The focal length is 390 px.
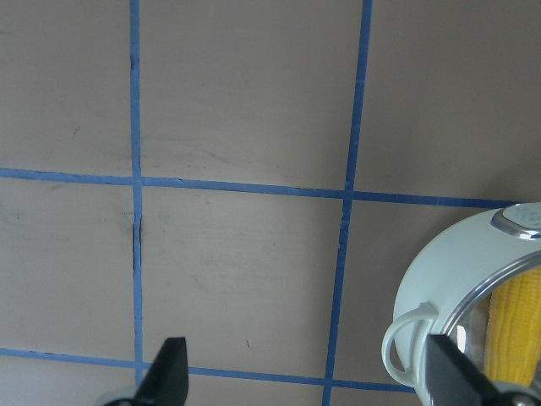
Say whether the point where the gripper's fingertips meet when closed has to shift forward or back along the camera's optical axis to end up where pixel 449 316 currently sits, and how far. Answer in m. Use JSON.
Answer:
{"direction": "forward", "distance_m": 0.158}

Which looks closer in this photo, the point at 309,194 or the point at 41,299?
the point at 309,194

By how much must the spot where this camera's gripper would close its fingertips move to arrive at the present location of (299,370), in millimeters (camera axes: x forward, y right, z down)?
(323, 20, 150)

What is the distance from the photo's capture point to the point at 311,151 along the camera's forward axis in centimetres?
42.6

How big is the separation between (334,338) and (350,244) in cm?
12.1

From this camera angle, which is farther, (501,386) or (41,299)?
(41,299)

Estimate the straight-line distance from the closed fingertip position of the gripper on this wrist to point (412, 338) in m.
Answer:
0.24

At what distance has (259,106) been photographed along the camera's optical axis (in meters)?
0.42

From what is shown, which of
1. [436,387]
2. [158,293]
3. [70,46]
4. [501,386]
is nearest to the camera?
[436,387]

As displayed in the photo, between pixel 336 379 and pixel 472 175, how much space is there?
0.29 metres

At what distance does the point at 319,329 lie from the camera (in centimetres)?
47.0

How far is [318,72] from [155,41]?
0.571 feet

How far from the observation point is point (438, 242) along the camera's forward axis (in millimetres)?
396

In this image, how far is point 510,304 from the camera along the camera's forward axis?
0.36m

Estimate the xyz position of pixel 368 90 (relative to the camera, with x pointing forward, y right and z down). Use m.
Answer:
(0.409, 0.099, -0.116)

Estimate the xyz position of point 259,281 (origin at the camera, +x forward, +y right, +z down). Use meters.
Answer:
(0.462, -0.018, 0.093)

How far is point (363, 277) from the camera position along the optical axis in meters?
0.45

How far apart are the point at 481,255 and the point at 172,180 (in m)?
0.32

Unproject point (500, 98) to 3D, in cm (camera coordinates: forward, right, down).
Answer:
(40.3, 23.4, -10.7)

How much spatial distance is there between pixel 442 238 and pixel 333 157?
13.9cm

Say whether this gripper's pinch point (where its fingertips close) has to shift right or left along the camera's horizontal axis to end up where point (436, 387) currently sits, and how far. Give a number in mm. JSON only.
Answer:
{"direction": "right", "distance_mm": 45}

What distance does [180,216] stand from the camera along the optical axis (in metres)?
0.45

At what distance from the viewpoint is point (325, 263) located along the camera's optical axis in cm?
45.2

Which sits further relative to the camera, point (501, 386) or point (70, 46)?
point (70, 46)

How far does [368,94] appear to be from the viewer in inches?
16.13

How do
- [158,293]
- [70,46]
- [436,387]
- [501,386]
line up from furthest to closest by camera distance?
[158,293]
[70,46]
[501,386]
[436,387]

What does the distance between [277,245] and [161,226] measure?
0.14m
